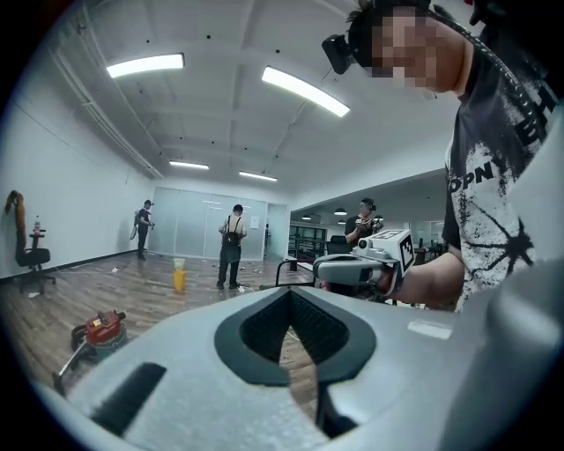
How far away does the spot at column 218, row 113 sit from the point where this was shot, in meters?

Its depth is about 2.415 meters.

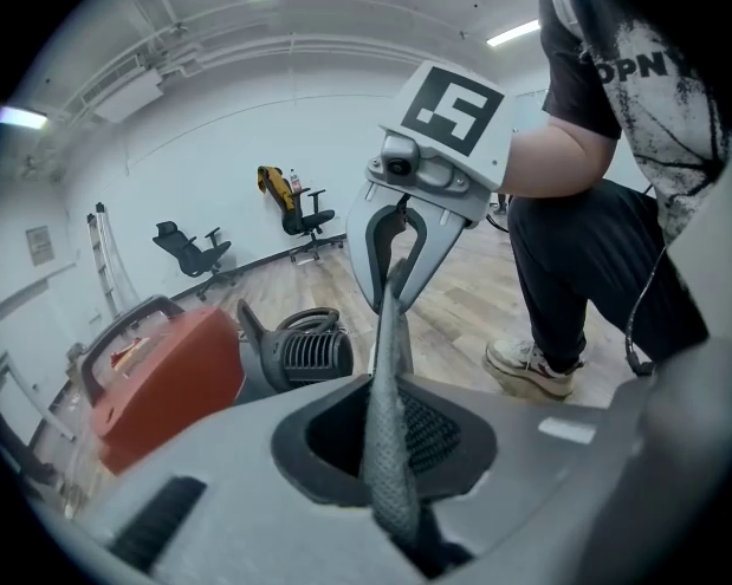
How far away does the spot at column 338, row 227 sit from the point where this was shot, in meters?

Its depth is about 2.588 meters.

